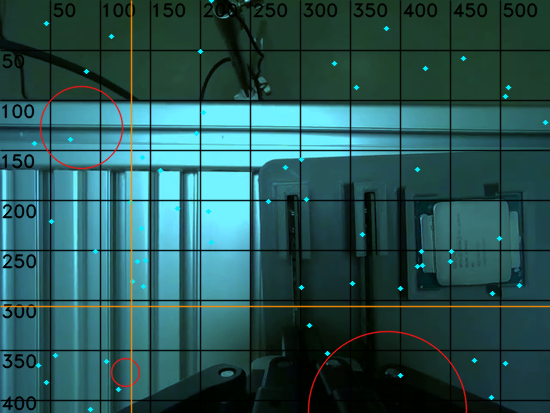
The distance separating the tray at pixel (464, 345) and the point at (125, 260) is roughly 19cm.
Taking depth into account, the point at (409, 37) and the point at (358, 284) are 111cm apart.
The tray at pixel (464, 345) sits 18cm from the camera.
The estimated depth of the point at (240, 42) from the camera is 44cm.
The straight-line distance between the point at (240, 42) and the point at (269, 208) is 34cm.
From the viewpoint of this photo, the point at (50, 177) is 19cm away.
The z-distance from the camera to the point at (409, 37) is 105cm.
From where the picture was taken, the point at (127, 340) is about 19cm away.
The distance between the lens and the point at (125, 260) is 19cm.
